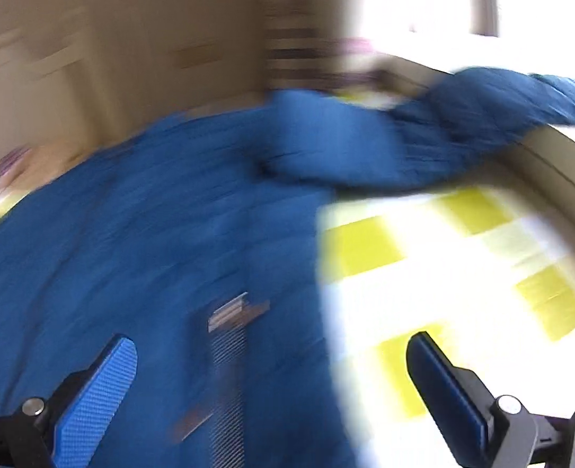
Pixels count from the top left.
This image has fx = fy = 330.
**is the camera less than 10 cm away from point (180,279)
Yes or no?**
no

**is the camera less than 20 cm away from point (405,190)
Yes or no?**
no

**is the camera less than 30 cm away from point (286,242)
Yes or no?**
yes

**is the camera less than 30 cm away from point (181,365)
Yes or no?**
yes

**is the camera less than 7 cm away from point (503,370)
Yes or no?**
no

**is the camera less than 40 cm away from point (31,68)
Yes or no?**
no

